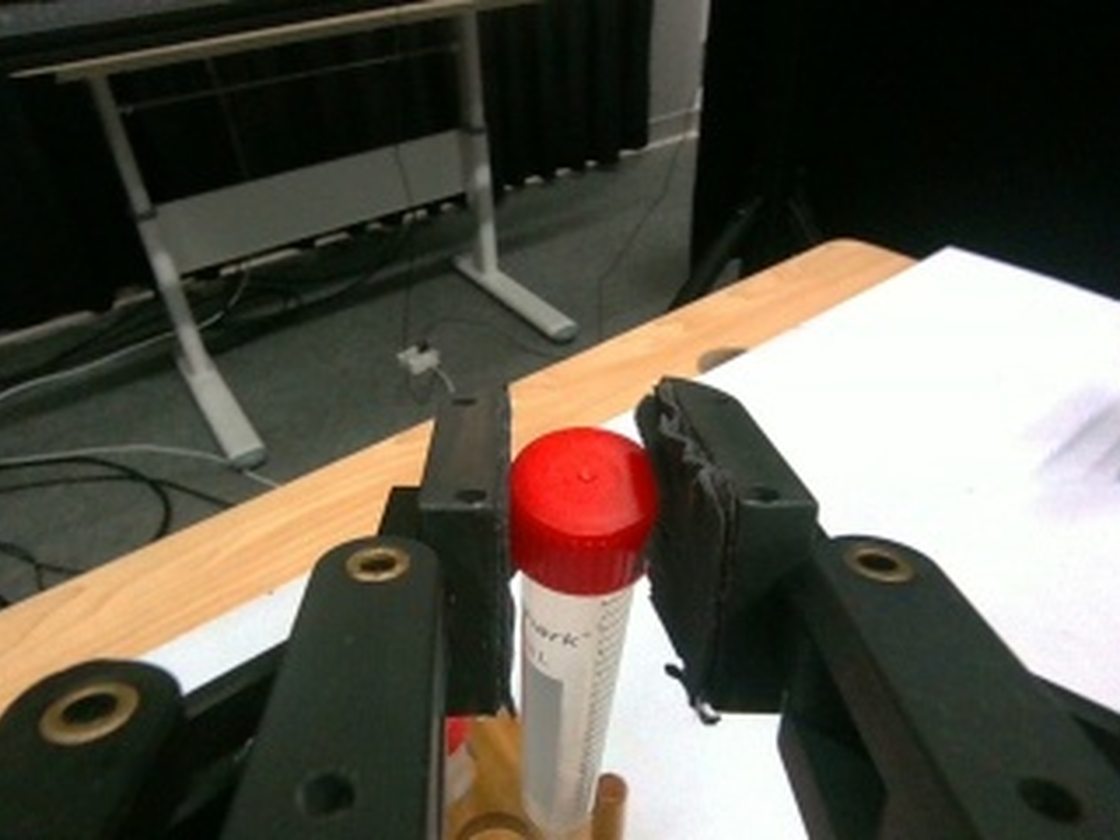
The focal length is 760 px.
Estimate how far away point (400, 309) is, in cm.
189.0
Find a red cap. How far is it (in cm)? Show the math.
Pixel: (579, 474)
Edges: (584, 428), (584, 593)
Size in pixels = 593 − 428 = 165 px
Real size ≈ 2.1 cm
Depth = focal length × real size ÷ size in pixels = 760 × 2.1 ÷ 165 = 9.7 cm
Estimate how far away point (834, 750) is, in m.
0.071
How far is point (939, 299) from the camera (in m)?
0.565
